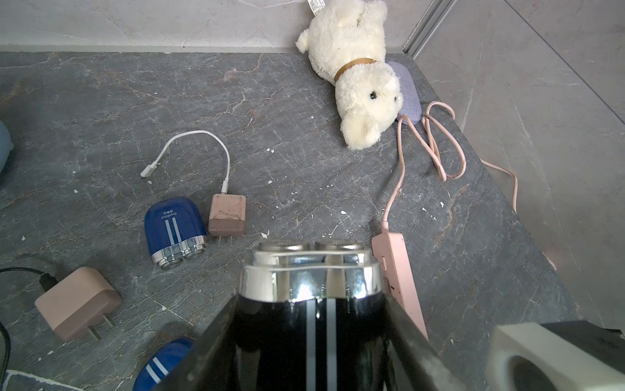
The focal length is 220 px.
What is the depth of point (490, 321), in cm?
34.2
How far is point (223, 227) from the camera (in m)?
0.259
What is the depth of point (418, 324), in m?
0.262
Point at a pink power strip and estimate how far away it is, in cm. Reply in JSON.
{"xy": [387, 243], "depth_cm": 29.7}
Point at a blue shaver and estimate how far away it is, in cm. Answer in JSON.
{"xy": [176, 237], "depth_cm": 23.5}
